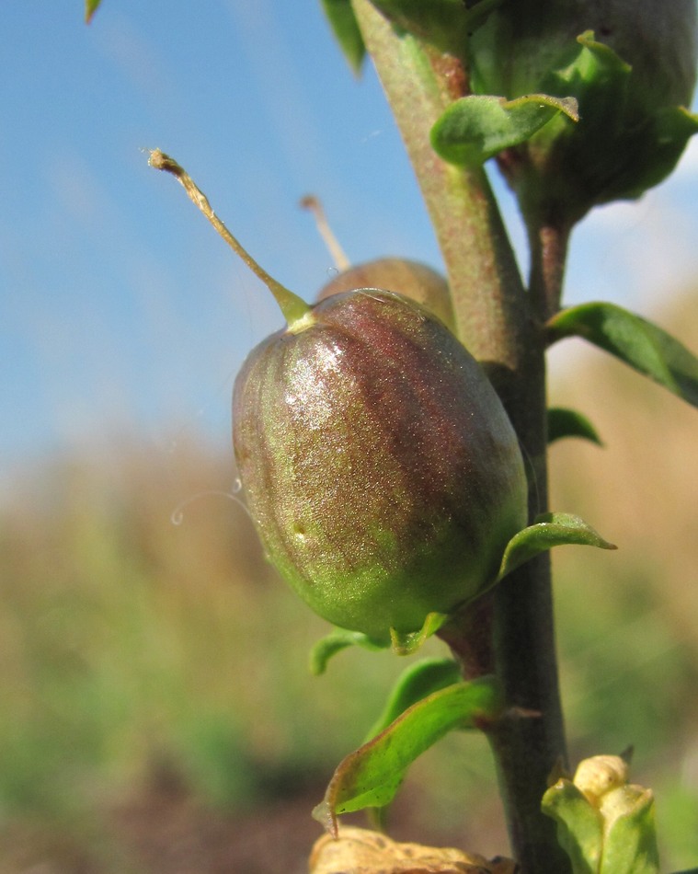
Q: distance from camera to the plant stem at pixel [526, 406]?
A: ~4 cm
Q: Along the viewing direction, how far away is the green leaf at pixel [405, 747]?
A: ~3 cm
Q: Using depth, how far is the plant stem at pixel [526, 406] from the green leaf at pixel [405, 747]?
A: ~1 cm
